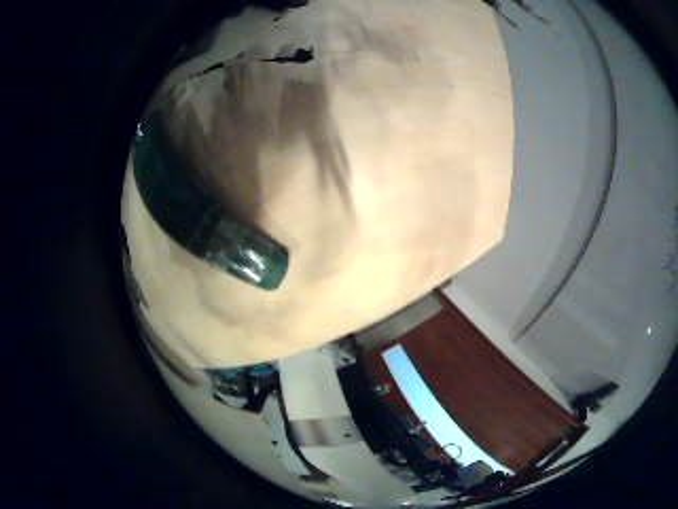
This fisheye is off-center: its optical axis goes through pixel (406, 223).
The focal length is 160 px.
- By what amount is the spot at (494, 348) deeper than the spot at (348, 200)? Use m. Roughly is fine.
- ~0.78 m
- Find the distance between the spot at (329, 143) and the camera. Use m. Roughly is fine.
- ~0.08 m
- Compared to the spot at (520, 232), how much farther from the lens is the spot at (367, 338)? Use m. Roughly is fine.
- ~0.62 m
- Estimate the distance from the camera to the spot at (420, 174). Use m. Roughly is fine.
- ~0.12 m
